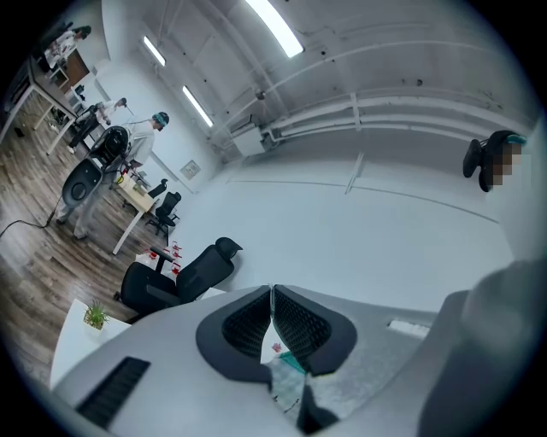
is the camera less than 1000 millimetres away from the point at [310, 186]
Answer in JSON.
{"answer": false}
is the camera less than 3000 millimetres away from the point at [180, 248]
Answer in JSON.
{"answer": true}
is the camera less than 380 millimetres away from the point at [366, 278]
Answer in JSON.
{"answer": false}
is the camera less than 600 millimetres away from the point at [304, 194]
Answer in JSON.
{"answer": false}
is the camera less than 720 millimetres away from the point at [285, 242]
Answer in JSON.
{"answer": false}
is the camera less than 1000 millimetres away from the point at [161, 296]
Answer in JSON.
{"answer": true}
